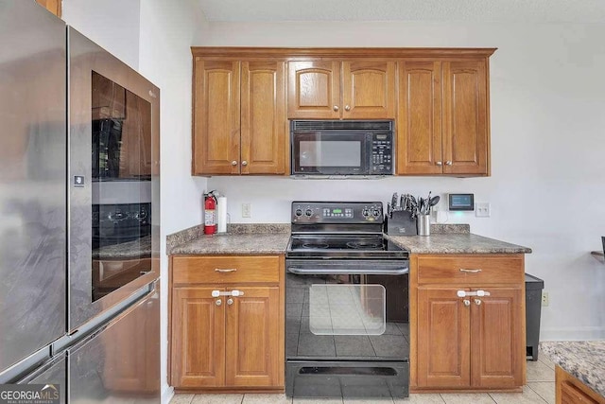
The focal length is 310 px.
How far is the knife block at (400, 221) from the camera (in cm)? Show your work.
Edges: (385, 223), (417, 223)
Actual size ≈ 24.3 cm
Apparent size = 417 - 385 = 32 px
Distance from the camera = focal length * actual size / apparent size = 310 * 24.3 / 32 = 235.4 cm
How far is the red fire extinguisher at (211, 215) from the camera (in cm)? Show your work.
Edges: (210, 191), (210, 234)
Actual size ≈ 32.8 cm
Apparent size = 234 - 191 = 43 px
Distance from the camera = focal length * actual size / apparent size = 310 * 32.8 / 43 = 236.5 cm
